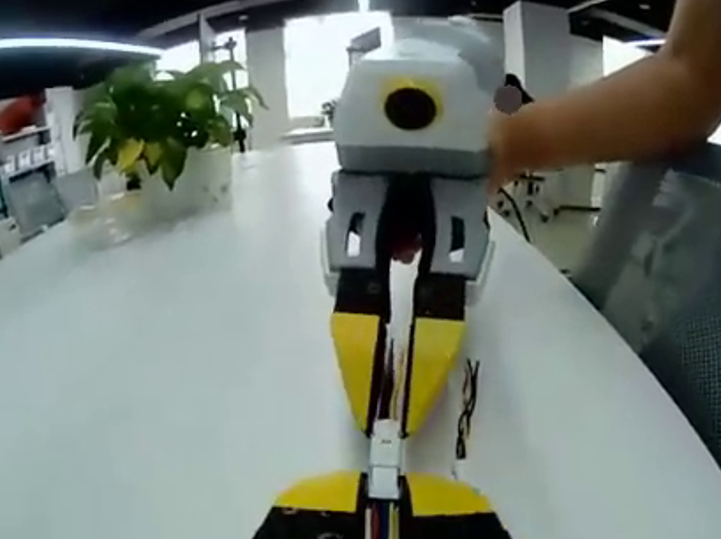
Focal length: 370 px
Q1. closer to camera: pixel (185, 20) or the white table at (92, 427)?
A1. The white table at (92, 427)

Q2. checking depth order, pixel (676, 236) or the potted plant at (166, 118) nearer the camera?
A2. Pixel (676, 236)

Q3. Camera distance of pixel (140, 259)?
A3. 457 millimetres

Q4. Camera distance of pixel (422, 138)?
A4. 167 millimetres

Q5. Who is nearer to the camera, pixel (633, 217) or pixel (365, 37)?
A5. Pixel (633, 217)

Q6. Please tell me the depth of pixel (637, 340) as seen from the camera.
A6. 233 millimetres

